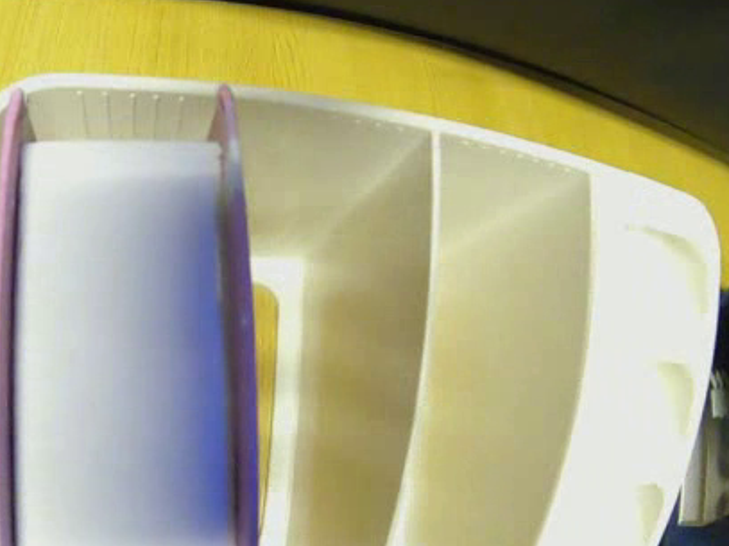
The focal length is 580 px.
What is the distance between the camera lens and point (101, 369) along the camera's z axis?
0.267 feet

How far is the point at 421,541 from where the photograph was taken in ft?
1.104

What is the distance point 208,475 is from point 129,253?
0.144ft

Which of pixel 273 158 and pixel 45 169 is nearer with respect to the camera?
pixel 45 169

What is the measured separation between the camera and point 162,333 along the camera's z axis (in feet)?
0.287

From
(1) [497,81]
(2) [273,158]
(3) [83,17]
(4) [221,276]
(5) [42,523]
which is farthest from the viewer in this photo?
(1) [497,81]

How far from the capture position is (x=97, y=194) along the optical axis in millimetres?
91

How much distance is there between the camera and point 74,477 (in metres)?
0.074

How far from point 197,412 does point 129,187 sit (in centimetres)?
4.6

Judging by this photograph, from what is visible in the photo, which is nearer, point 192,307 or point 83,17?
point 192,307

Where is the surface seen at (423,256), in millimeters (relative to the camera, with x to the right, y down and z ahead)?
(25, -8, 241)

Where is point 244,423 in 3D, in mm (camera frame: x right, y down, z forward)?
(-18, 27, 86)

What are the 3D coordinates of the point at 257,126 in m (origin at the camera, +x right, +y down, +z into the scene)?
(-0.039, -0.067, 0.220)

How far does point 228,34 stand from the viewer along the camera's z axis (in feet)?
1.279

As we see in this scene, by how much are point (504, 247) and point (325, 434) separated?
0.515 ft

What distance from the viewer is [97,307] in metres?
0.084

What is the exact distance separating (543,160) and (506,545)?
0.210 metres

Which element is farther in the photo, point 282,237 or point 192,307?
point 282,237

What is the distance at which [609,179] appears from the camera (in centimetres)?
27.4

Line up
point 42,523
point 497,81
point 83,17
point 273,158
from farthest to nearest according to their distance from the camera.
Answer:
point 497,81 → point 83,17 → point 273,158 → point 42,523

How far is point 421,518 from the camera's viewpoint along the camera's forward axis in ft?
1.136

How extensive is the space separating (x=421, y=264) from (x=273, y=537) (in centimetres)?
23.7

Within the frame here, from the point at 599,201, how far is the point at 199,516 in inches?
10.21
